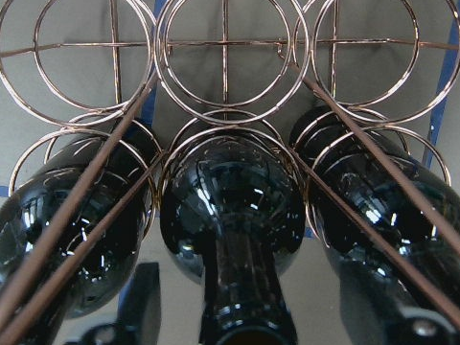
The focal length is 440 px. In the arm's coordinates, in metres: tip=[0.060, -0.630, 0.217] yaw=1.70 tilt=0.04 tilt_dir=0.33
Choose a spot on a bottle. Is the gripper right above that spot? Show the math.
Bottle: at (231, 210)
Going straight down, the gripper lands at: (249, 282)
Error right in the image: about -0.005 m
Error up in the image: about 0.019 m
Image right, in the arm's axes = (cos(yaw), sin(yaw)) = (cos(1.70), sin(1.70)) = (-0.129, 0.992)
Image up, in the arm's axes = (-sin(yaw), cos(yaw)) = (-0.992, -0.129)
Move = error right * image right + error up * image up = -0.005 * (-0.129, 0.992) + 0.019 * (-0.992, -0.129) = (-0.018, -0.007) m
New position = tip + move = (0.060, -0.630) + (-0.018, -0.007) = (0.042, -0.637) m
Distance to move = sqrt((-0.018)^2 + (-0.007)^2) = 0.019 m
Lined up (within 0.02 m)? 0.019 < 0.02, so yes
